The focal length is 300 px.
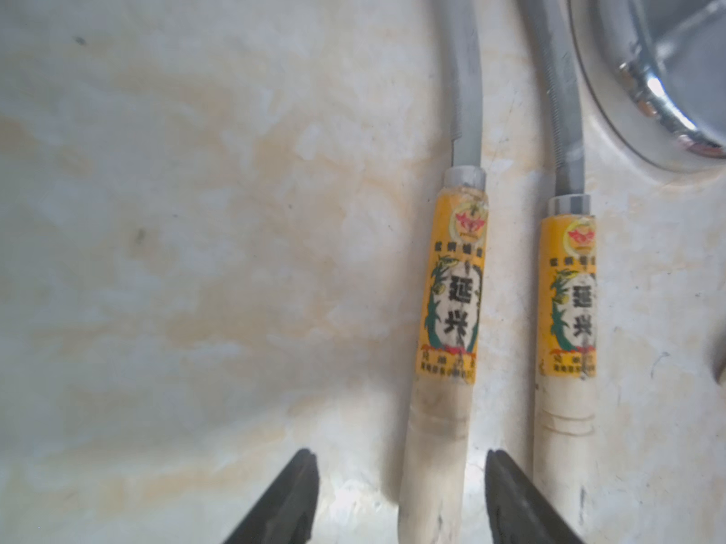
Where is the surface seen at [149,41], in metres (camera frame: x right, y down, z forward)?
(-0.064, -0.065, 0.103)

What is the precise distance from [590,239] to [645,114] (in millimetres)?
58

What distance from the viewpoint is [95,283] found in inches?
3.95

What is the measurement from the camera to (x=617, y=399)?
13.7 cm

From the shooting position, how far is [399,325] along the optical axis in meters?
0.117

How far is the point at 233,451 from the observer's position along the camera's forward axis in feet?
0.350

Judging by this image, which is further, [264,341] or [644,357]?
[644,357]

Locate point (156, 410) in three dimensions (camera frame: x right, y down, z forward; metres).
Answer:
(-0.066, 0.042, 0.103)

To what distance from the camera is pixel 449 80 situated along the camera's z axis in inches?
4.72

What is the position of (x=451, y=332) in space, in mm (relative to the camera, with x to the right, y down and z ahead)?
(32, 20, 103)

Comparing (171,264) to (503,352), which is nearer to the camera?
(171,264)

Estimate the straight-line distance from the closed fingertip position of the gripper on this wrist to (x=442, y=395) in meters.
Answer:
0.026

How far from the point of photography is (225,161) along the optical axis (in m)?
0.107

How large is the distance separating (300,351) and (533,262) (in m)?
0.104

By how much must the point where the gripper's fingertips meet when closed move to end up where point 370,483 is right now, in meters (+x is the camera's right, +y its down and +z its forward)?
(-0.006, 0.022, 0.023)

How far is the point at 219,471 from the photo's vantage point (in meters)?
0.106

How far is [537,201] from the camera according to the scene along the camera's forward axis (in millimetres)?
127

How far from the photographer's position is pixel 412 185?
0.118 metres

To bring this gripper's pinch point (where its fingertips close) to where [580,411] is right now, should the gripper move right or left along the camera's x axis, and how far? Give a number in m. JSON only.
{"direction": "right", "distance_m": 0.078}

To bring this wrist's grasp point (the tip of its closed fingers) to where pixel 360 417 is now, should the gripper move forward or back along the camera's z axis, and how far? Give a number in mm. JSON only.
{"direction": "forward", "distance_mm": 22}

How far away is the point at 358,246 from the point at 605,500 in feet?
0.564

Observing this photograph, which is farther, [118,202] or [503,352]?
[503,352]

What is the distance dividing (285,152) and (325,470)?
0.356 ft

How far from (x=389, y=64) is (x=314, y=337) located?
9.8cm

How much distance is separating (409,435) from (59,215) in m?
0.128
